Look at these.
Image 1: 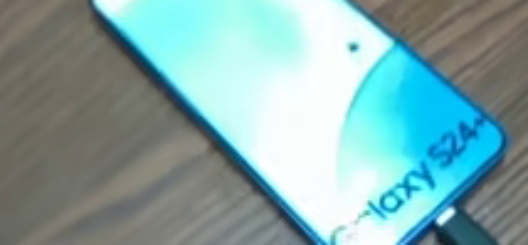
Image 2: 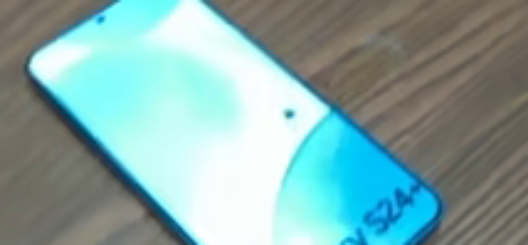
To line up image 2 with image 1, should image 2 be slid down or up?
Up

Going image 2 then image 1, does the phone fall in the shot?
No

